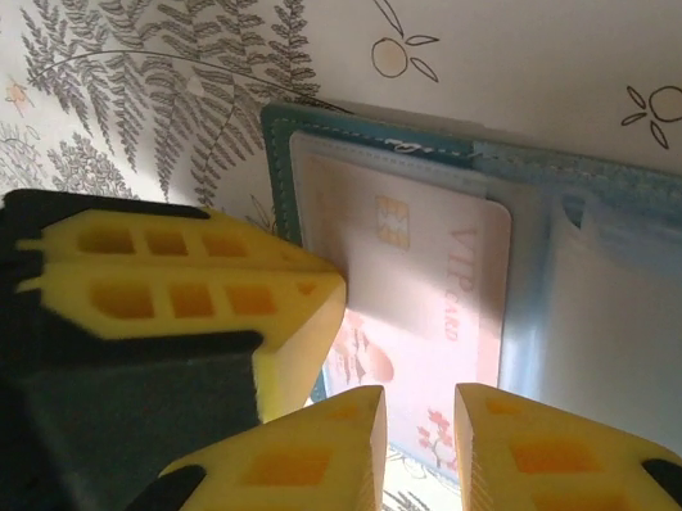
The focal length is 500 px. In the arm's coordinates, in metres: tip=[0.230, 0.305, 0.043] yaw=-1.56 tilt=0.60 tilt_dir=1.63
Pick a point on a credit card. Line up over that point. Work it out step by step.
Credit card: at (437, 267)
Spot straight below the gripper: (478, 336)
Gap right in the picture ~ -0.010 m
Gap up in the picture ~ 0.014 m
Picture right, in the arm's axes = (cos(yaw), sin(yaw)) = (cos(-1.56), sin(-1.56)) = (0.011, -1.000)
Picture up, in the arm's axes = (-sin(yaw), cos(yaw)) = (1.000, 0.011)
Move = gap right * picture right + gap up * picture up = -0.010 * (0.011, -1.000) + 0.014 * (1.000, 0.011) = (0.014, 0.010) m
New position = tip + move = (0.230, 0.305) + (0.014, 0.010) = (0.244, 0.315) m
Distance to move = sqrt(0.014**2 + 0.010**2) = 0.017 m
Already lined up (within 0.02 m)? 0.017 < 0.02, so yes
